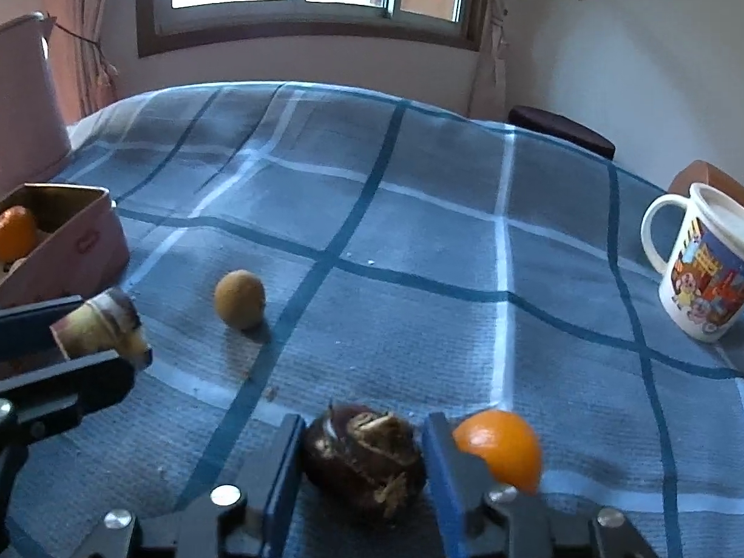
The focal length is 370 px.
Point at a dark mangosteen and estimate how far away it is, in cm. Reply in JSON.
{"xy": [363, 469], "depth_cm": 9.9}
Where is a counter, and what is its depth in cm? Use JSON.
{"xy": [432, 290], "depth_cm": 20.0}
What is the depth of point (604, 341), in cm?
18.7
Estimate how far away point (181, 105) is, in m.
0.33
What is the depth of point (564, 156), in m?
0.27
